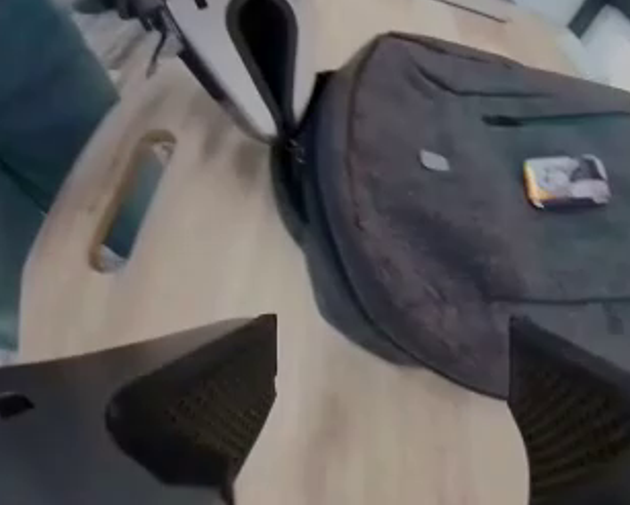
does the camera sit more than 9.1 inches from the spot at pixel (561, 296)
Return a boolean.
false
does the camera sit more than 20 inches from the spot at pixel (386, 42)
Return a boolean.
false
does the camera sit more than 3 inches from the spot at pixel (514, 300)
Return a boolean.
true
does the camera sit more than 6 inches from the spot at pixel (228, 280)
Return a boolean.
true
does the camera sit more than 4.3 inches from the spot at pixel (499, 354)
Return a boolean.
true
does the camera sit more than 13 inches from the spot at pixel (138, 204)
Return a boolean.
false
